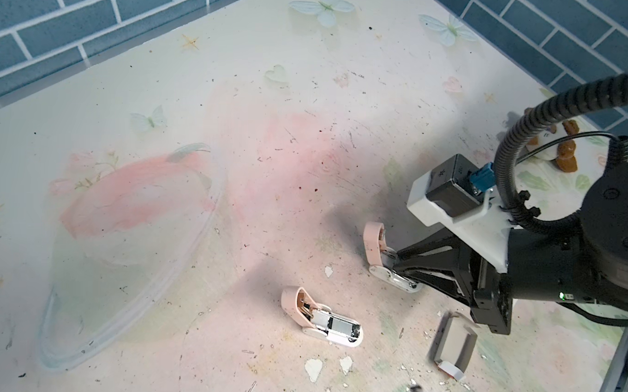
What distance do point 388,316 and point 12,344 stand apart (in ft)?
1.23

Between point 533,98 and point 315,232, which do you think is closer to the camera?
point 315,232

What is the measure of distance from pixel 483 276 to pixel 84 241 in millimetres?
382

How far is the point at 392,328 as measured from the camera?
1.141 ft

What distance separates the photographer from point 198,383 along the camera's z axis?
27.3 cm

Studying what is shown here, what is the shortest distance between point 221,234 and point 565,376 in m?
0.43

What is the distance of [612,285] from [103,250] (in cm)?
41.1

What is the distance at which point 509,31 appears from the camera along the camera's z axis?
26.90 inches

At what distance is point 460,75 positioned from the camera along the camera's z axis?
0.59 metres

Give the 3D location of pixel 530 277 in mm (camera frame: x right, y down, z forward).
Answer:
(162, 59, 251)

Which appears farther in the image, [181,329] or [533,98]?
[533,98]

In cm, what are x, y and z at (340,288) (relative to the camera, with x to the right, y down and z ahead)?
(2.9, 10.1, 35.4)

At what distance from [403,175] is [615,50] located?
44.6cm

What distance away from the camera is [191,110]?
415 millimetres

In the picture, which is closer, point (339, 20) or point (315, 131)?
point (315, 131)

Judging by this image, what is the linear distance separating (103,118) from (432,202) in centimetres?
39.1

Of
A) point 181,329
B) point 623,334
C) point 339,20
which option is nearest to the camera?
point 181,329

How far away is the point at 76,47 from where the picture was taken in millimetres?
415

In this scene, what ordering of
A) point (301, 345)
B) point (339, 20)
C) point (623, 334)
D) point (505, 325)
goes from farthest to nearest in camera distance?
point (339, 20) → point (623, 334) → point (301, 345) → point (505, 325)

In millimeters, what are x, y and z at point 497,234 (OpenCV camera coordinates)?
(137, 29, 252)

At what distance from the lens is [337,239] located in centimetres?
38.2

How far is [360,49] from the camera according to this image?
1.822 feet

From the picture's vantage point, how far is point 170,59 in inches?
17.56
